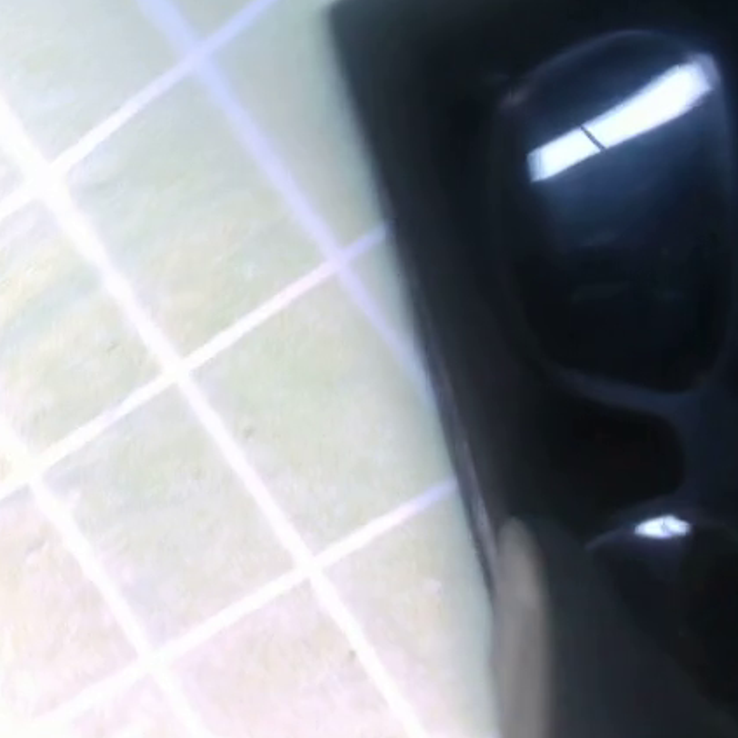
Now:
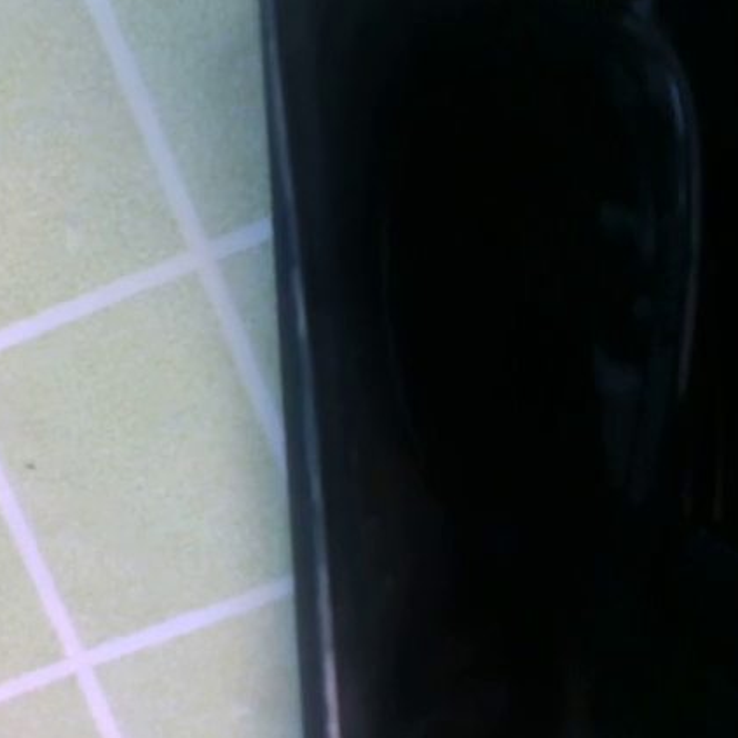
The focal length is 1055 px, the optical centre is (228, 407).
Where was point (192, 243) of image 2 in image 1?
[330, 253]
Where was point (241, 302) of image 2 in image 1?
[373, 286]
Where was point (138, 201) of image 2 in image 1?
[288, 233]
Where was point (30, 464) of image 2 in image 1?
[249, 431]
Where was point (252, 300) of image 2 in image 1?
[380, 284]
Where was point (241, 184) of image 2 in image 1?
[356, 204]
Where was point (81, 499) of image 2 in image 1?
[287, 449]
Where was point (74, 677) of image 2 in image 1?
[307, 578]
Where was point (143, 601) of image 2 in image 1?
[346, 513]
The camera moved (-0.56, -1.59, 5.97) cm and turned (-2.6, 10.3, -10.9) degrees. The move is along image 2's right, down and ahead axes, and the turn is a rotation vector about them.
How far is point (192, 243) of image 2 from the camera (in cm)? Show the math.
Same point in image 1: (330, 253)
Lens distortion: small
Corrected for the turn = (330, 253) rotated by (2.6, -10.3, 10.9) degrees = (173, 209)
Disparity in y = 209 - 243 = -34 px
Pixels from centre = 209 - 407 = -198 px
Depth = (focal length * move down - pixels from centre * move ahead) / disparity = (1055 * (-1.59) - (-198) * 5.97) / (-34) = (-1677.45 - (-1182.06)) / (-34) = -495.39 / (-34) = 14.6 cm
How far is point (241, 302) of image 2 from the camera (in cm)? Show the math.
Same point in image 1: (373, 286)
Lens distortion: small
Corrected for the turn = (373, 286) rotated by (2.6, -10.3, 10.9) degrees = (208, 250)
Disparity in y = 250 - 302 = -52 px
Pixels from centre = 250 - 407 = -157 px
Depth = (focal length * move down - pixels from centre * move ahead) / disparity = (1055 * (-1.59) - (-157) * 5.97) / (-52) = (-1677.45 - (-937.29)) / (-52) = -740.16 / (-52) = 14.2 cm
